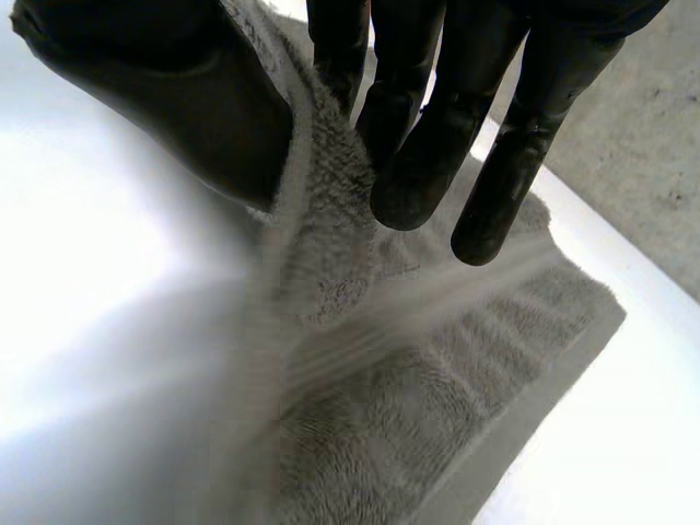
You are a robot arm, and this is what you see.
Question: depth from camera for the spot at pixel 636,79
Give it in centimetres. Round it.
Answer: ~55 cm

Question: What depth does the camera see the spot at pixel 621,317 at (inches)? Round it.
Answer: ~15 in

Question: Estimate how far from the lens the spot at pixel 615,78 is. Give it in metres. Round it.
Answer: ~0.56 m

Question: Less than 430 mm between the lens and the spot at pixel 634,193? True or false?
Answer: false

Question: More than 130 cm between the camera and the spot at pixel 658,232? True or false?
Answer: false

